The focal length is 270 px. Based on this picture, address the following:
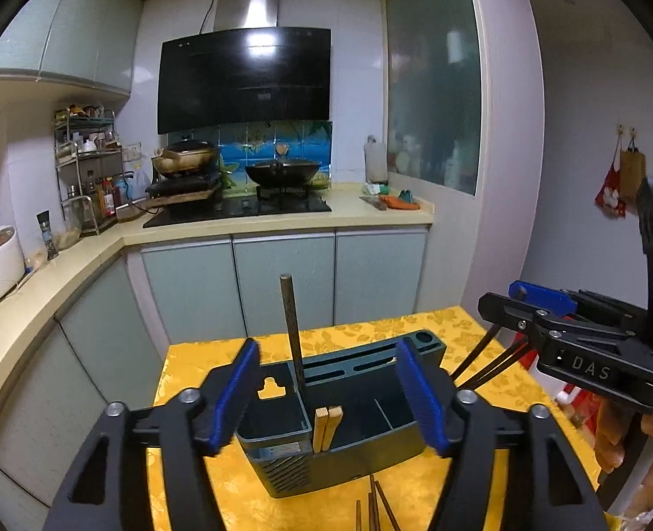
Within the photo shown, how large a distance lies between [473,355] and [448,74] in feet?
3.231

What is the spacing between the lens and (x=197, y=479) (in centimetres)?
4.3

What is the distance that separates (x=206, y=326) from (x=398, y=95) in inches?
55.52

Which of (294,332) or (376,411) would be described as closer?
(294,332)

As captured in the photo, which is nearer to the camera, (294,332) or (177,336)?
(294,332)

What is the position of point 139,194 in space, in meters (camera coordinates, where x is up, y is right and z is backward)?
(0.380, -0.969, -1.131)

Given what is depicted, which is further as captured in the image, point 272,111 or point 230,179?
point 230,179

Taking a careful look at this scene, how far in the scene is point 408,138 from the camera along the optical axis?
1133mm

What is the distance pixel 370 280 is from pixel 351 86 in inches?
40.76

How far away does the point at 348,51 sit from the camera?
3.711 ft

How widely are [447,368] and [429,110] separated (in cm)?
97.9

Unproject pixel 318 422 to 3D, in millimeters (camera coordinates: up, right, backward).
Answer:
(-91, -5, -138)

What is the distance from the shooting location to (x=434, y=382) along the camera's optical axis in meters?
0.084

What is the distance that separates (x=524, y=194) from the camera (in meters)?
0.730

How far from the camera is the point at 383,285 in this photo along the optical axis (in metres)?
1.095

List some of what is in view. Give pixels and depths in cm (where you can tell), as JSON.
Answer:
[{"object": "dark green utensil holder", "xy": [347, 425], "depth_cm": 25.4}, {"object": "single dark chopstick", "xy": [291, 328], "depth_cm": 17.9}, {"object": "yellow tabletop", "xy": [413, 332]}]

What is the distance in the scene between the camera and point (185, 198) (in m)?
0.887

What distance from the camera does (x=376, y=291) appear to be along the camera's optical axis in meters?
1.100
